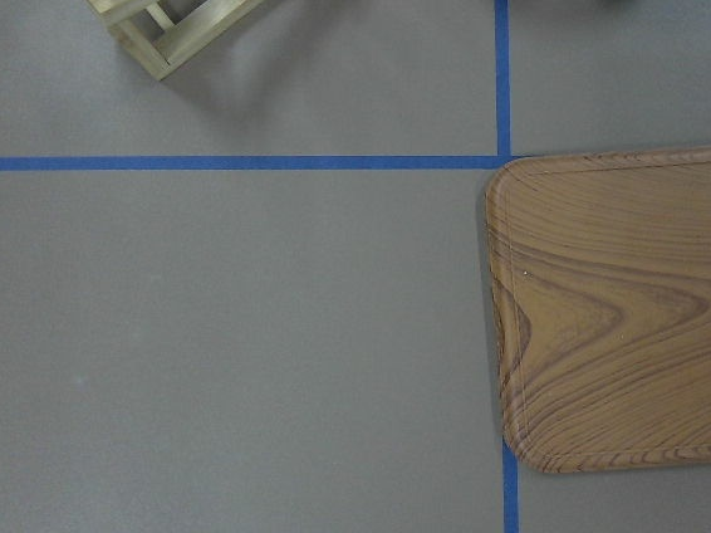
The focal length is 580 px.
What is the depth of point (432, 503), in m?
0.401
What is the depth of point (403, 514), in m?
0.400
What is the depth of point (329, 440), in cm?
40.7
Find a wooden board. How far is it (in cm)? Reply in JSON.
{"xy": [641, 268], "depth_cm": 40.5}
